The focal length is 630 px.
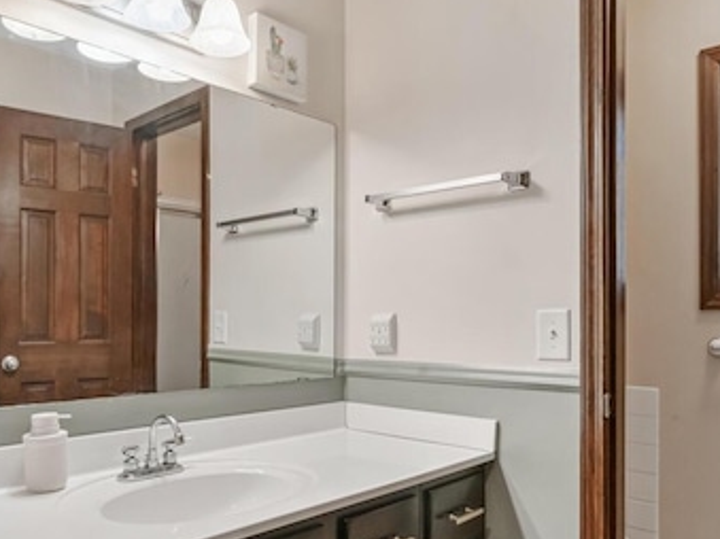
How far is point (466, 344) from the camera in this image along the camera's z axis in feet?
5.83

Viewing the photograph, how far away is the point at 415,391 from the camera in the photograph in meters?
1.88

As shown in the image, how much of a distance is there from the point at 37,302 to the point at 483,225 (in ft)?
3.81

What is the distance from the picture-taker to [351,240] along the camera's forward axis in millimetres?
2081

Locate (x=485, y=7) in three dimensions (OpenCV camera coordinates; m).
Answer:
(0.34, -0.72, 1.83)

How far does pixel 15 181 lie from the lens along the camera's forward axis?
4.56ft

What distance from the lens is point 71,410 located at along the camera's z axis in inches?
55.0

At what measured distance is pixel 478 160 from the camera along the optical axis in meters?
1.80

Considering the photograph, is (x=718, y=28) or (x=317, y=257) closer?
(x=317, y=257)

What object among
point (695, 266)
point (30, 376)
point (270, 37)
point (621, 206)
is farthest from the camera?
point (695, 266)

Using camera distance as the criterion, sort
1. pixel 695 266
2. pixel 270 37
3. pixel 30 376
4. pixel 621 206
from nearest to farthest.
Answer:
pixel 30 376
pixel 621 206
pixel 270 37
pixel 695 266

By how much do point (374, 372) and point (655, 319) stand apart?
3.90 ft

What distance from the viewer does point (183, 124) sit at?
1710 millimetres

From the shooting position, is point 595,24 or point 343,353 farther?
point 343,353

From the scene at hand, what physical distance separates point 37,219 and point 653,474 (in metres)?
2.29

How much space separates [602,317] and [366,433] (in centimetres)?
80

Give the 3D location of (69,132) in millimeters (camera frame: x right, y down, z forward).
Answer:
(-692, -321, 1480)

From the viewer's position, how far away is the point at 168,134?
66.1 inches

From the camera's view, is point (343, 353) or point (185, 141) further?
point (343, 353)

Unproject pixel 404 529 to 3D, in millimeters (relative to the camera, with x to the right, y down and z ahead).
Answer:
(102, 605, 1411)

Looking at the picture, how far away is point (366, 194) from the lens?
6.72ft

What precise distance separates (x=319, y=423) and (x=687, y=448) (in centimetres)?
142

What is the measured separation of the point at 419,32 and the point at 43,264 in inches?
50.0
